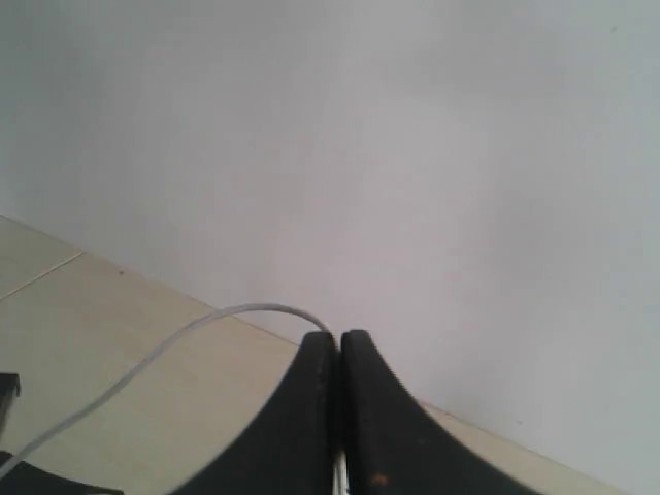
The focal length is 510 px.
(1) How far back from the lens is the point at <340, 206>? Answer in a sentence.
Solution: The point at <340, 206> lies at roughly 631mm from the camera.
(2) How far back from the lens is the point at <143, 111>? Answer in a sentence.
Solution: The point at <143, 111> lies at roughly 741mm from the camera.
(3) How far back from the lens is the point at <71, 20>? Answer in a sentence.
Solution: The point at <71, 20> lies at roughly 726mm from the camera.
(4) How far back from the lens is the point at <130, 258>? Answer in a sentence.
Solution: The point at <130, 258> lies at roughly 968mm from the camera.
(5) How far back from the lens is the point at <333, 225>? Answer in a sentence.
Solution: The point at <333, 225> lies at roughly 653mm from the camera.
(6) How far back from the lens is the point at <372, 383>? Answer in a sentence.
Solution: The point at <372, 383> lies at roughly 91mm from the camera.
